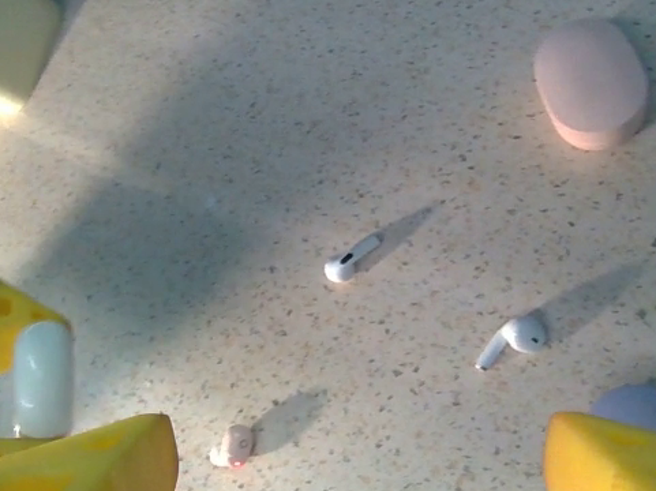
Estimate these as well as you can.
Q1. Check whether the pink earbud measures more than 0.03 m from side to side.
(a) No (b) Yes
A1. a

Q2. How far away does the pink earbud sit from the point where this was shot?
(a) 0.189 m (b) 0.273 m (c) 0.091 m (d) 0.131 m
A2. b

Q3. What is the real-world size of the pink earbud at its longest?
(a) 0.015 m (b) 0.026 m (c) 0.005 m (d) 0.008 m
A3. b

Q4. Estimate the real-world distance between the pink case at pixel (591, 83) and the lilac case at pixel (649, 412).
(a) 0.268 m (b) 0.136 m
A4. b

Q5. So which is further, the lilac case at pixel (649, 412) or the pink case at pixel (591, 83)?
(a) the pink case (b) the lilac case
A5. a

